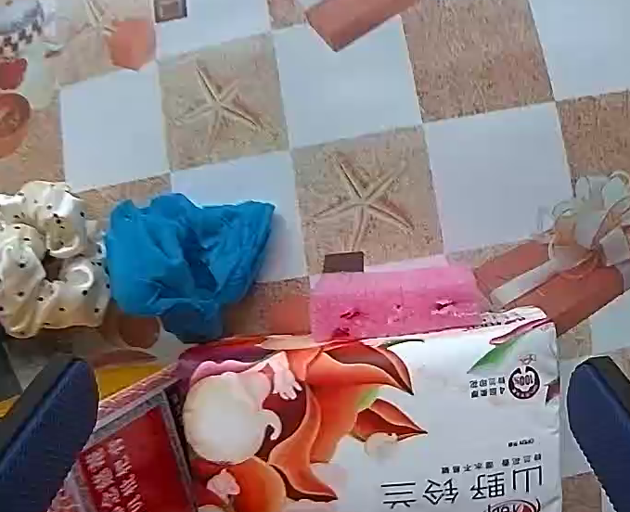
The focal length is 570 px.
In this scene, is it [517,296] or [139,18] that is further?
[139,18]

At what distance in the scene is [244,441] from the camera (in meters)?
0.219

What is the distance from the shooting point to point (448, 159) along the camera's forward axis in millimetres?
262

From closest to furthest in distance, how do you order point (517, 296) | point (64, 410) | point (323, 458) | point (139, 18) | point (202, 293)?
point (64, 410), point (323, 458), point (202, 293), point (517, 296), point (139, 18)

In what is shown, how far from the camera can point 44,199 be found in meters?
0.268

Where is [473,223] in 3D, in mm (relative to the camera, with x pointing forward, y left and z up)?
(262, -74, 15)

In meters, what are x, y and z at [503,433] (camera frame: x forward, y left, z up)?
(0.201, -0.070, -0.068)

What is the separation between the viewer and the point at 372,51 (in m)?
0.266

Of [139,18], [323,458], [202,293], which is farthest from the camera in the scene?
[139,18]

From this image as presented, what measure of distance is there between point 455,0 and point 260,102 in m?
0.111

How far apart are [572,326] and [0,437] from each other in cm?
24.8

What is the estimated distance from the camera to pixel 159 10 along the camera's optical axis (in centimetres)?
28.5

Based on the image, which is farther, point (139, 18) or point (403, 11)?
point (139, 18)

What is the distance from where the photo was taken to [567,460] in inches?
10.18

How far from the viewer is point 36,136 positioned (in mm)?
304

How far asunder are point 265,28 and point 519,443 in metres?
0.227

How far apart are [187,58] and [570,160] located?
0.660 ft

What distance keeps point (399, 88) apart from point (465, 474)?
0.177 meters

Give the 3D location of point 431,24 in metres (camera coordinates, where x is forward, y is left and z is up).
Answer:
(0.260, -0.057, 0.112)

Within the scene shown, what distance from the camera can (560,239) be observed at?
255mm

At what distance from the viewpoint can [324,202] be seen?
27.5cm

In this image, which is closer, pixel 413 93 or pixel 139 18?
pixel 413 93
